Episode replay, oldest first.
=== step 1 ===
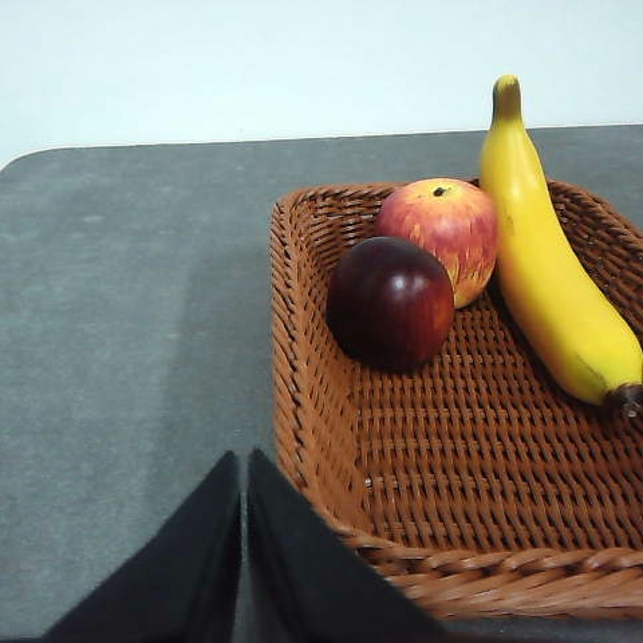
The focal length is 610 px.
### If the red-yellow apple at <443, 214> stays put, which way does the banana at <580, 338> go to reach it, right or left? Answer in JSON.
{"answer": "left"}

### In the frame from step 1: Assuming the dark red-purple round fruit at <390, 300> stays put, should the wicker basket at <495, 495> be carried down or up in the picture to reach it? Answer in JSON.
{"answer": "up"}

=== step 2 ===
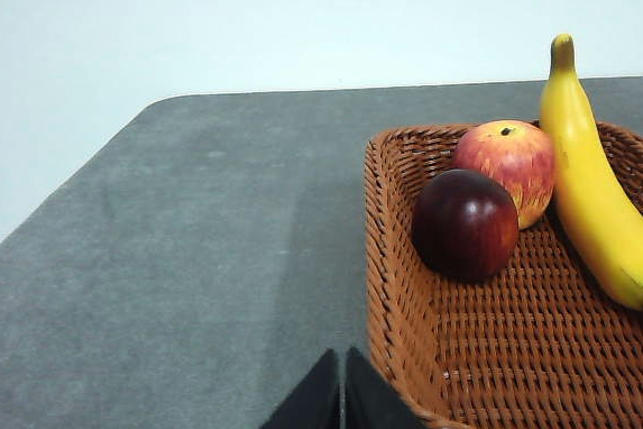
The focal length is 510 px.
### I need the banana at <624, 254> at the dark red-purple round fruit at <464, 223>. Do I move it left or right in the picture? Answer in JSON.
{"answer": "left"}

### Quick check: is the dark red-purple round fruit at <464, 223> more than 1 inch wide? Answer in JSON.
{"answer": true}

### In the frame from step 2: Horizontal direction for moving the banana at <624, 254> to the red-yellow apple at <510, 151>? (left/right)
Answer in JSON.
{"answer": "left"}

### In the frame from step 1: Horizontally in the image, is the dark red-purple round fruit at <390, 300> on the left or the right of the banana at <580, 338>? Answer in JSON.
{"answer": "left"}

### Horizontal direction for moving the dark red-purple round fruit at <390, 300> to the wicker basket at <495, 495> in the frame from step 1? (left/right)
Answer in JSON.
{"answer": "right"}

